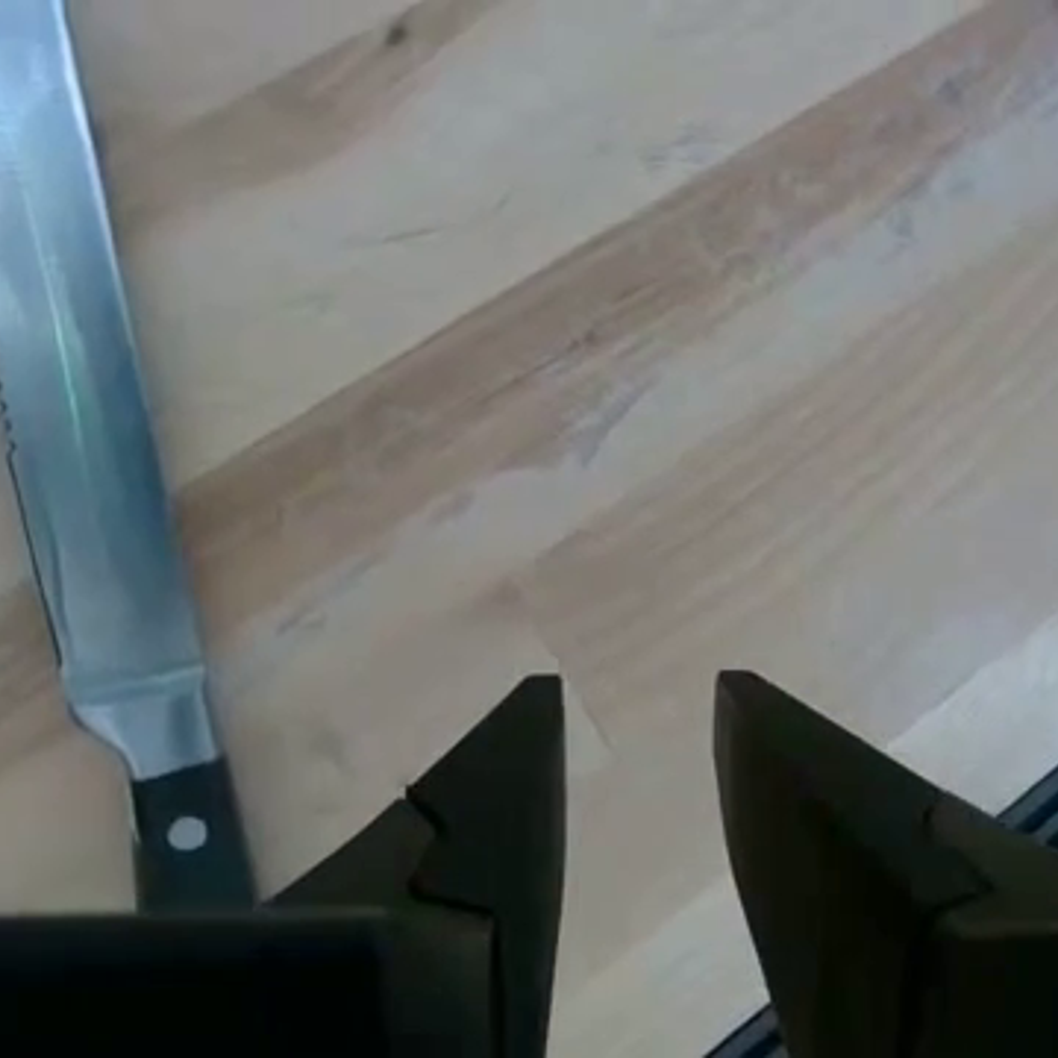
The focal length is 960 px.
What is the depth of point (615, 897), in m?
0.195
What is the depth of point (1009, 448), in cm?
20.7
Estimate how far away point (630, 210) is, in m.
0.162
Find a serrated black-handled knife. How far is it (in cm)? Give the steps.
Position in the image: (77, 504)
Endpoints: (14, 473), (154, 442)
Size in pixels = √((154 - 14)² + (473 - 442)²) = 143 px
True size ≈ 2.0 cm
Depth = focal length × true size / size in pixels = 960 × 2.0 / 143 = 13.4 cm
